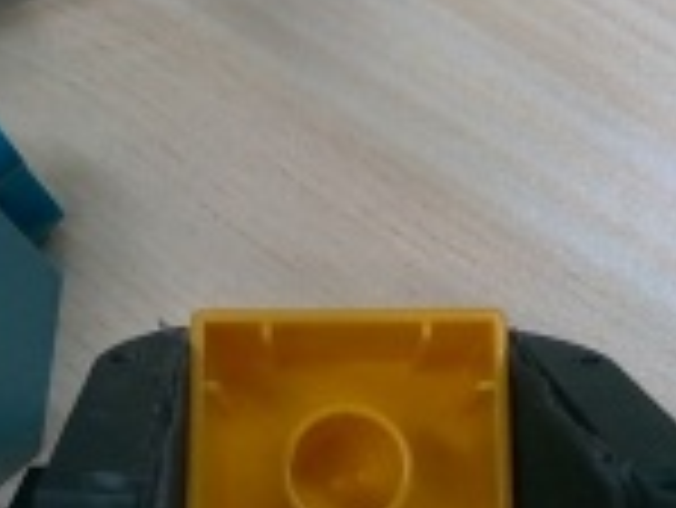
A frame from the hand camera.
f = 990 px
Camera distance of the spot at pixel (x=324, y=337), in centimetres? 9.2 centimetres
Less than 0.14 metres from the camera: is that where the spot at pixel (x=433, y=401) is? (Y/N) Y
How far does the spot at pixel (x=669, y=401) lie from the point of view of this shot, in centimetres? 12.1 centimetres
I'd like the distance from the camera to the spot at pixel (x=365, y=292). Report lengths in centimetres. 12.5 centimetres
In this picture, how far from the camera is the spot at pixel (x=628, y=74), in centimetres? 13.5 centimetres
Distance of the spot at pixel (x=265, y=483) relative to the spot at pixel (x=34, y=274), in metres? 0.041 metres
